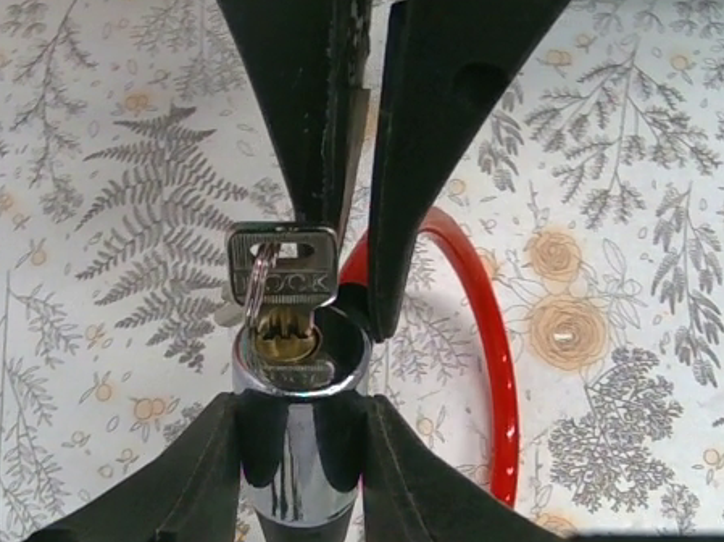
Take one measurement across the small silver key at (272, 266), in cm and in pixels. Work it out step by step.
Physical span ≈ 1.9 cm
Edges: (229, 266), (337, 266)
Span in pixels = 337 - 229 = 108 px
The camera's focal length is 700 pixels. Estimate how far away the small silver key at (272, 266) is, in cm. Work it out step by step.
Distance from the camera = focal length × physical span / span in pixels = 700 × 1.9 / 108 = 12.3 cm
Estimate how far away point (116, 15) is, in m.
0.425
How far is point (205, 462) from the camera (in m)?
0.104
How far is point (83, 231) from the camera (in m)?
0.391
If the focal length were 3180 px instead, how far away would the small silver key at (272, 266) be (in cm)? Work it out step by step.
Distance from the camera = focal length × physical span / span in pixels = 3180 × 1.9 / 108 = 55.9 cm
